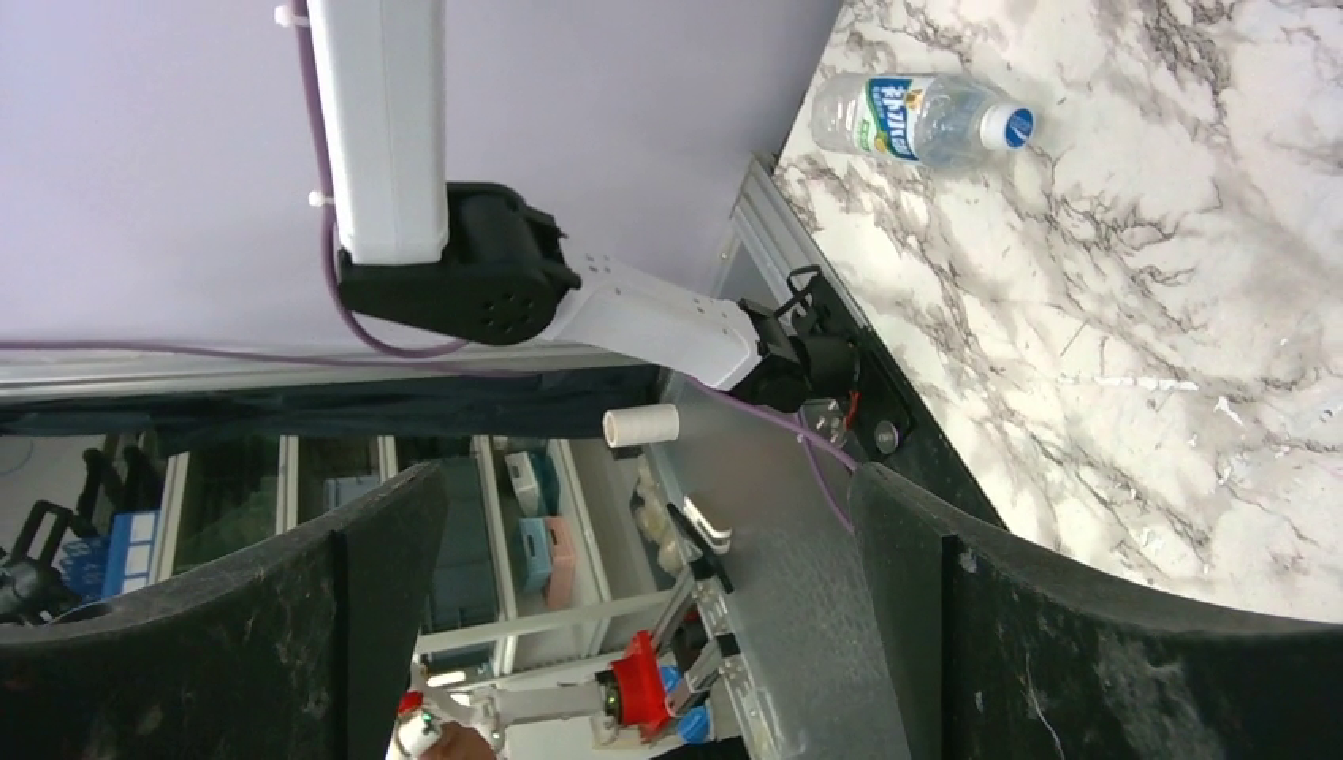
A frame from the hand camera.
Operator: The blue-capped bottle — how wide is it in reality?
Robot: 6.1 cm.
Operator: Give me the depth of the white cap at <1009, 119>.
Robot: 44.3 cm.
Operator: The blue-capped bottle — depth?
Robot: 47.7 cm.
